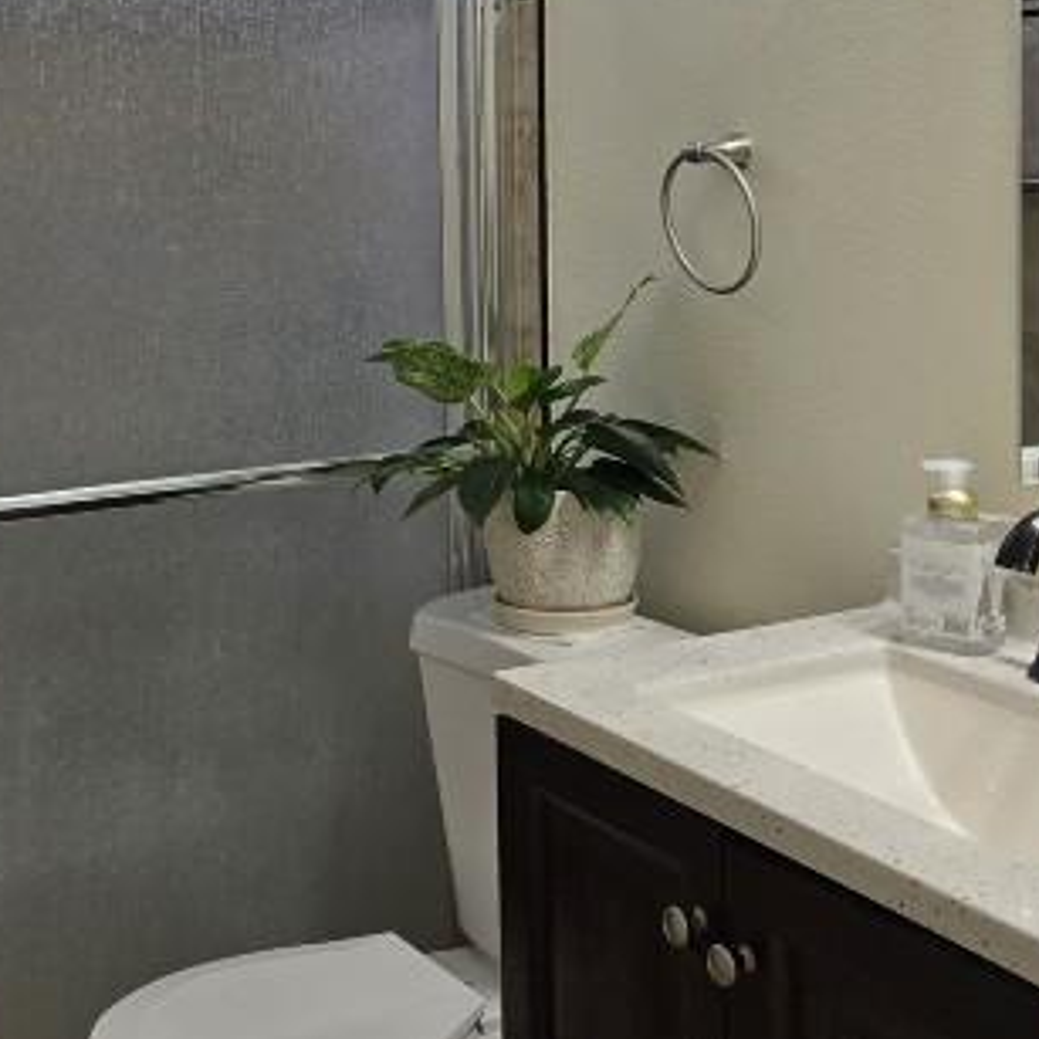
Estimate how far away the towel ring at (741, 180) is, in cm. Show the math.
Edge pixels: (702, 140), (719, 300)
True size ≈ 18.5 cm
Size in the image = sqrt((719 - 702)^2 + (300 - 140)^2) = 161 px
Focal length ≈ 1820 px
Depth = focal length * true size / size in the image = 1820 * 18.5 / 161 = 209.1 cm
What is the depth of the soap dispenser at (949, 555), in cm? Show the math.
Edge pixels: (938, 457), (954, 652)
True size ≈ 17.9 cm
Size in the image = sqrt((954 - 938)^2 + (652 - 457)^2) = 196 px
Depth = focal length * true size / size in the image = 1820 * 17.9 / 196 = 166.2 cm
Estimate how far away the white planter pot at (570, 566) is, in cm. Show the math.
Edge pixels: (483, 549), (641, 549)
True size ≈ 18.1 cm
Size in the image = 641 - 483 = 158 px
Depth = focal length * true size / size in the image = 1820 * 18.1 / 158 = 208.5 cm
